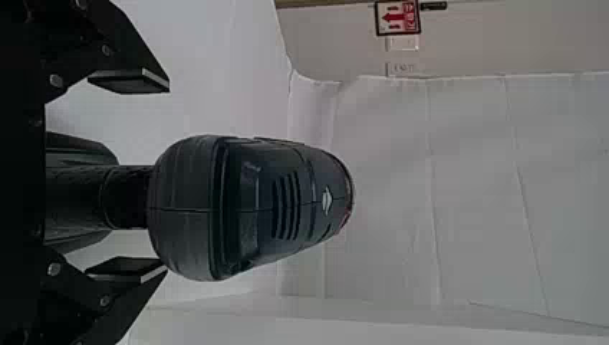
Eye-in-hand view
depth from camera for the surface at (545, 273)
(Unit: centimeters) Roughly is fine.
About 73 centimeters.

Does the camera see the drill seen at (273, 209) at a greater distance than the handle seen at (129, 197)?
No.

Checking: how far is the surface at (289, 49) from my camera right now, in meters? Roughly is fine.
About 1.23 meters.

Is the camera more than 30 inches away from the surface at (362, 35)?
Yes.

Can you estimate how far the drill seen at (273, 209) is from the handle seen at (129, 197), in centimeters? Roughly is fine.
About 7 centimeters.

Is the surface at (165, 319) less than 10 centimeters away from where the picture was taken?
No.

